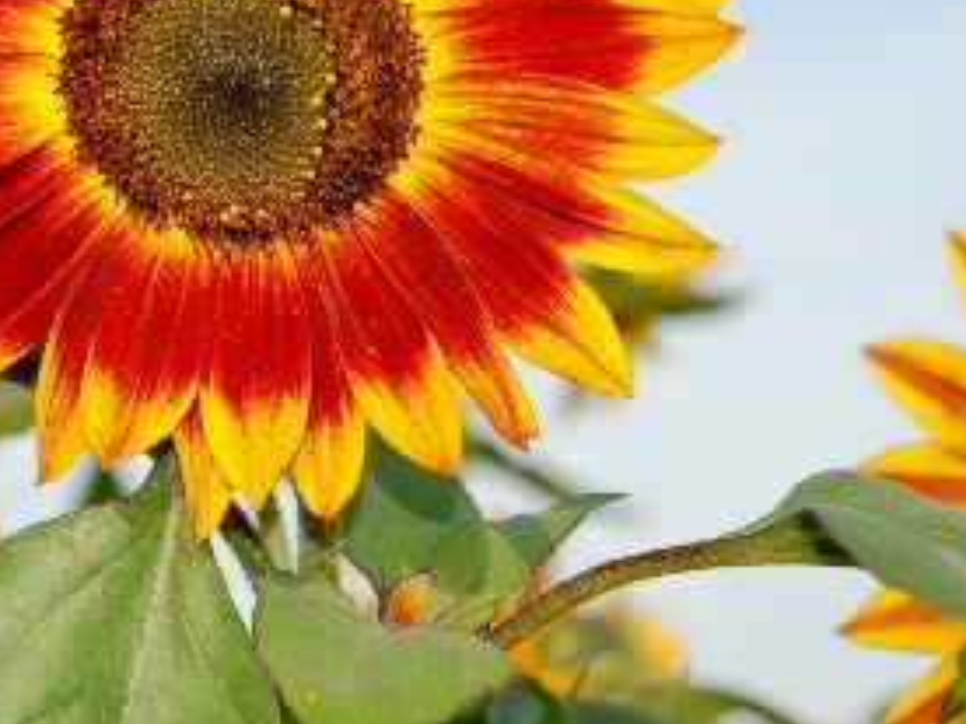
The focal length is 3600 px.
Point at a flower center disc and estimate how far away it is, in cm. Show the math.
Position in the image: (239, 68)
Edge pixels: (61, 43), (418, 92)
Apparent size = sqrt((418 - 61)^2 + (92 - 43)^2) = 360 px
Physical size ≈ 5.5 cm
Distance = focal length * physical size / apparent size = 3600 * 5.5 / 360 = 55.0 cm
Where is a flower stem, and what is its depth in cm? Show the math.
Position in the image: (642, 571)
Edge pixels: (491, 627), (799, 536)
Apparent size = sqrt((799 - 491)^2 + (627 - 536)^2) = 321 px
Physical size ≈ 4.4 cm
Distance = focal length * physical size / apparent size = 3600 * 4.4 / 321 = 49.3 cm
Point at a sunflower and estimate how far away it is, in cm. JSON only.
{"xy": [253, 61], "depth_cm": 55.0}
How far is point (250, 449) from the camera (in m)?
0.500
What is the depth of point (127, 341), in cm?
51.6
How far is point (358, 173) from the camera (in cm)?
54.0
